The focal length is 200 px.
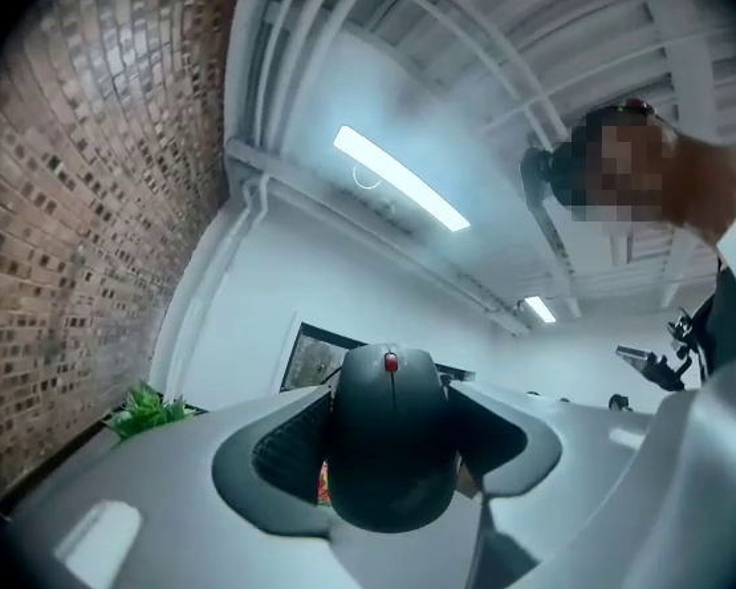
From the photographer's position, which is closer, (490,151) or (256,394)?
(490,151)

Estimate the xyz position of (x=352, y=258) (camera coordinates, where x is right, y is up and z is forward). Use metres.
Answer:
(-0.209, 0.473, 2.572)

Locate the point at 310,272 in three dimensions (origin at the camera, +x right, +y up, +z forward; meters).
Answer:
(-0.659, 0.251, 2.279)

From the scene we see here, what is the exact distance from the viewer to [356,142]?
1.049 metres

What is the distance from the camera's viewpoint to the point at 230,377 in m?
1.699

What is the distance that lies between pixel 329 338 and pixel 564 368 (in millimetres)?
4228

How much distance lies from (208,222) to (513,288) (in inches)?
169.39

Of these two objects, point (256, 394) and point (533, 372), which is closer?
point (256, 394)

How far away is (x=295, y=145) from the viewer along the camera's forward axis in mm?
1750

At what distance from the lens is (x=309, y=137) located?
162.6 cm

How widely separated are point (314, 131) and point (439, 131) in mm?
1129

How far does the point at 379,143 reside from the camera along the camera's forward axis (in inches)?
59.52

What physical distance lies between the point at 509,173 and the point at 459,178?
46.3 cm

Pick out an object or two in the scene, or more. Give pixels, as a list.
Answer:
- black computer mouse (390,454)

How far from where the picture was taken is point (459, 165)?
4.725 ft

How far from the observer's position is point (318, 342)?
237.7 centimetres

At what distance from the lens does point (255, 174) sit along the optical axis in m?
1.580

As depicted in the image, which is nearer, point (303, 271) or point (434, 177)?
point (434, 177)
